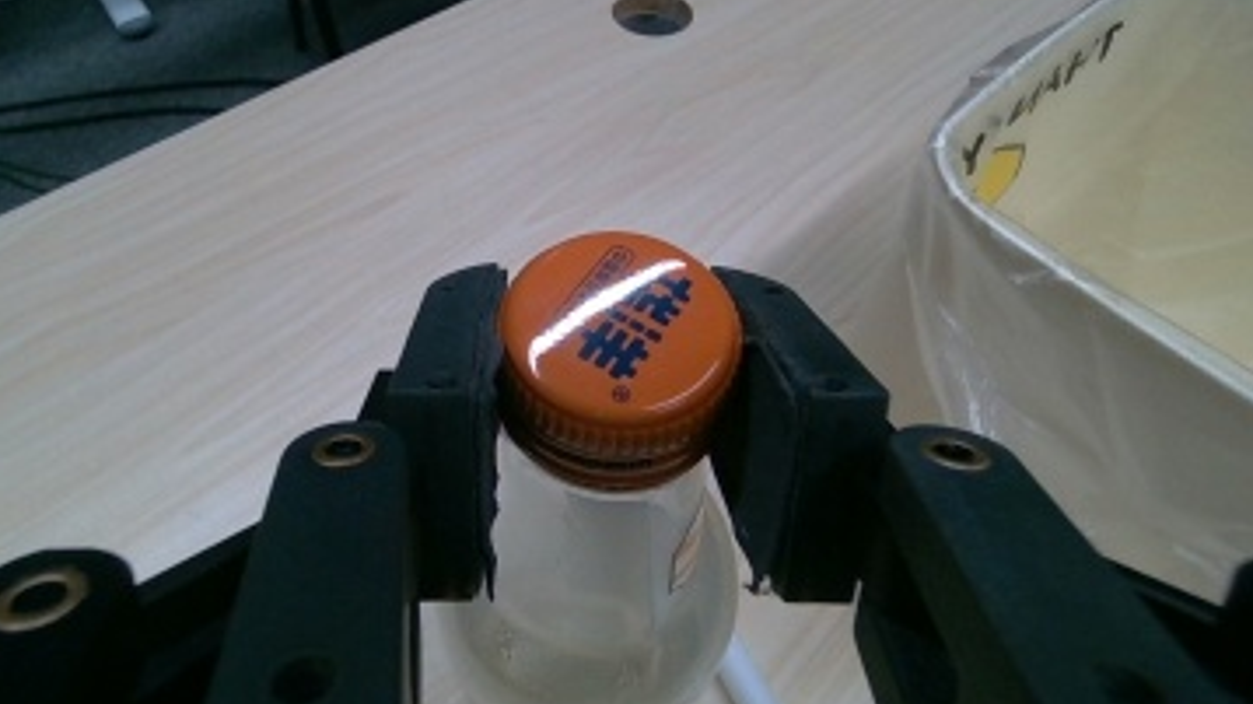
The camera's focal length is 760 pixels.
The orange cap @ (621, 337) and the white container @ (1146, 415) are 14 centimeters apart.
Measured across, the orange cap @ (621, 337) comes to 3 centimeters.
